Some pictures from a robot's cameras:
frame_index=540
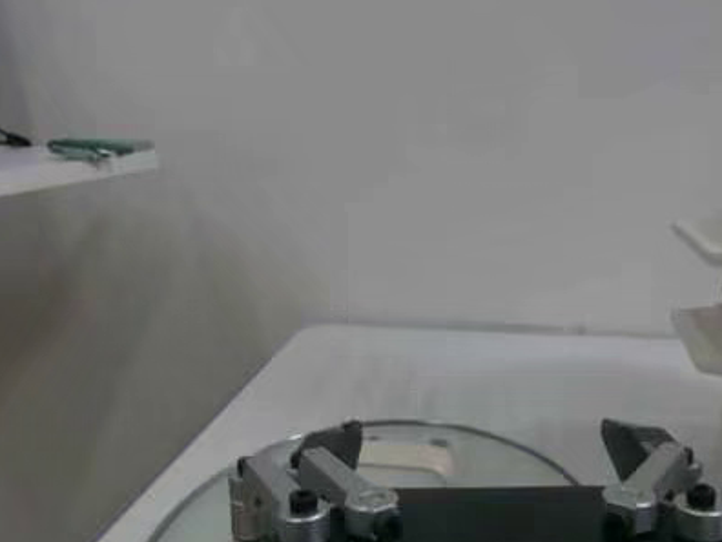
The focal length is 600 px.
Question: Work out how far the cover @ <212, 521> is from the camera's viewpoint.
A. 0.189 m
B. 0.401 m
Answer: B

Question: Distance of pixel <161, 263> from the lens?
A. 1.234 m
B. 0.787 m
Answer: B

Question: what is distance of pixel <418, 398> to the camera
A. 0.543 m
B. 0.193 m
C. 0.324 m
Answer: A

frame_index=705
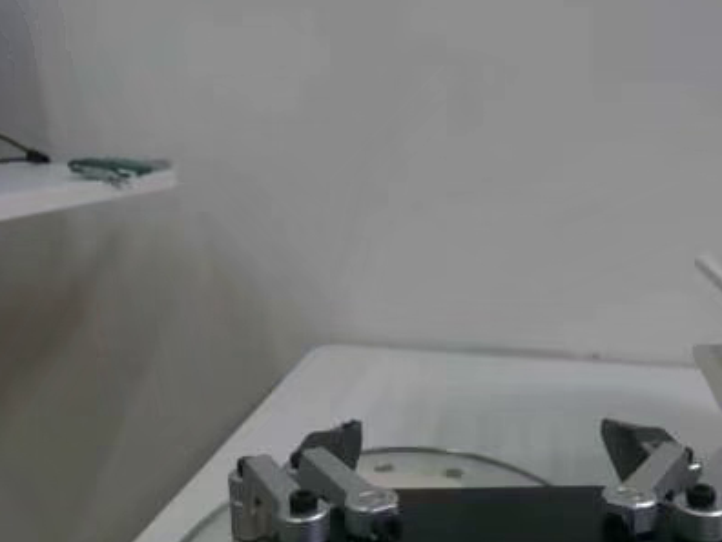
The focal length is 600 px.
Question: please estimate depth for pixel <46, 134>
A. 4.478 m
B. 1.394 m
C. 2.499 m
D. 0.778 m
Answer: D

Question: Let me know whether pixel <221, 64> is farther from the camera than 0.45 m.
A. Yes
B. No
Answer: A

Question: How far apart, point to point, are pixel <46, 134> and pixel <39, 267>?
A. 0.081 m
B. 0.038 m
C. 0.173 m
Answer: C

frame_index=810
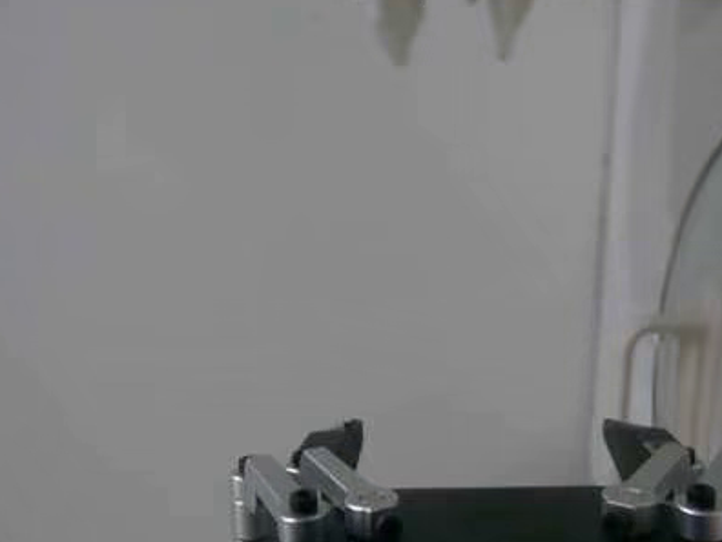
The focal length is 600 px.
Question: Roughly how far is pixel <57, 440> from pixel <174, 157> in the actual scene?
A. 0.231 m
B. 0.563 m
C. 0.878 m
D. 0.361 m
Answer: D

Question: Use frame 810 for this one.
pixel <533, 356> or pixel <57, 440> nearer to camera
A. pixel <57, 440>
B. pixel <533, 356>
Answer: B

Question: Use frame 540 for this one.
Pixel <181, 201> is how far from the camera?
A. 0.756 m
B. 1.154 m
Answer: A

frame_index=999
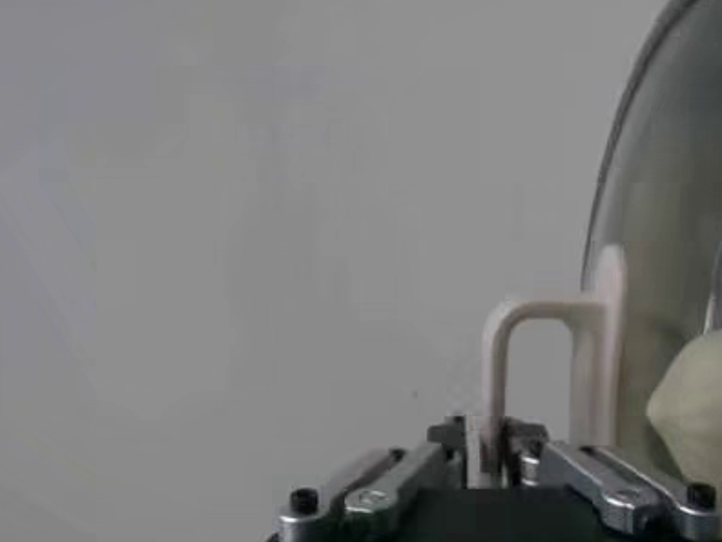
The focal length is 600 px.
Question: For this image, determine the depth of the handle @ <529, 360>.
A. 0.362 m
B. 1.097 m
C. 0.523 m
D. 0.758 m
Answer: C

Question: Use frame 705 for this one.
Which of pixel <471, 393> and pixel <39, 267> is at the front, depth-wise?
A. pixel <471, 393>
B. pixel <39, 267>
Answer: A

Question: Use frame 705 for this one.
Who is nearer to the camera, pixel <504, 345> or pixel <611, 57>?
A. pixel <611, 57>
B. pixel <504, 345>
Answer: A

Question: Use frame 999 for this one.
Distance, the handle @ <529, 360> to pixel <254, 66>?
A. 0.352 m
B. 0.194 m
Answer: A

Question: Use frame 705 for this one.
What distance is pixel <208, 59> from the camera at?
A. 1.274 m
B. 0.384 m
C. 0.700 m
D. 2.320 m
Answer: C

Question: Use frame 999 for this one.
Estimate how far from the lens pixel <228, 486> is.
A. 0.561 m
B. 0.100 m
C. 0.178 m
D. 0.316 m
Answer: A

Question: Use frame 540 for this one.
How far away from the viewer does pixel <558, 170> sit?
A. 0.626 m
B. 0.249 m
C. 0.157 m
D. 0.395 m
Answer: A

